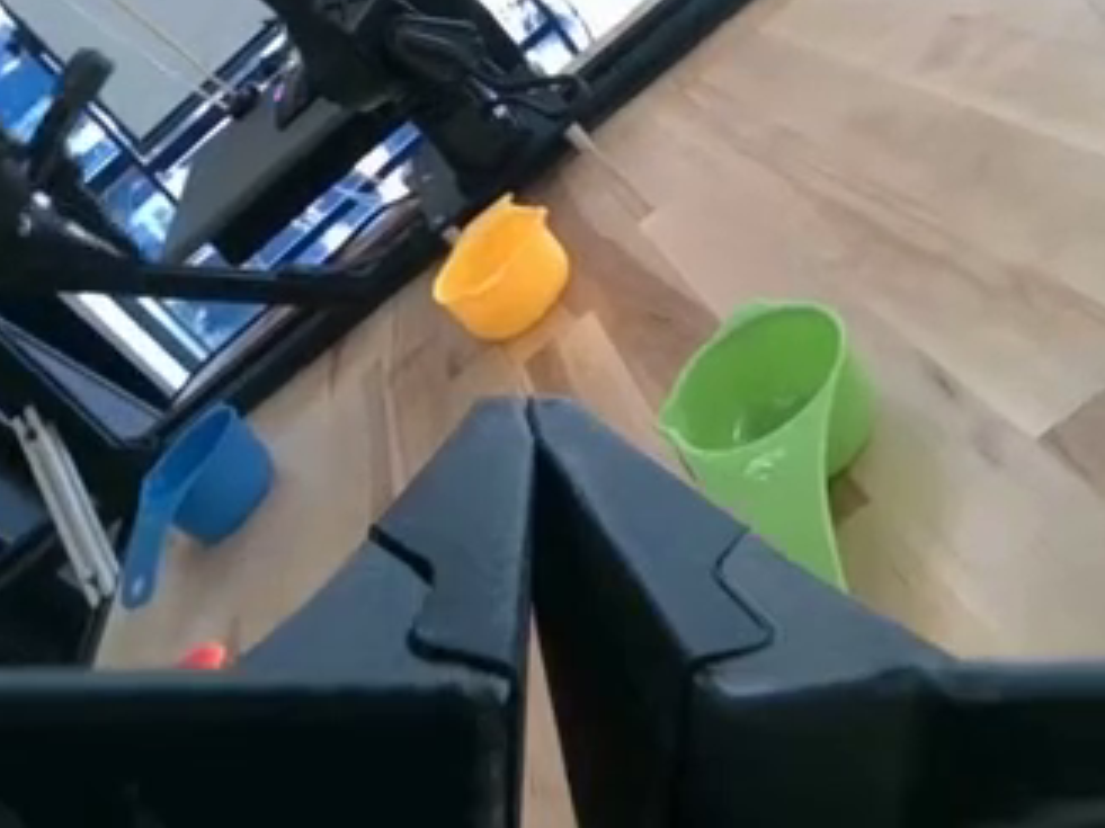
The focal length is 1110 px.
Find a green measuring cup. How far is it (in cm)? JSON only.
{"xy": [782, 457], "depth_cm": 32.3}
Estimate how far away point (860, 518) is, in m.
0.331
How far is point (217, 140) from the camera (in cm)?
149.7
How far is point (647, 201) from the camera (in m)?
0.604
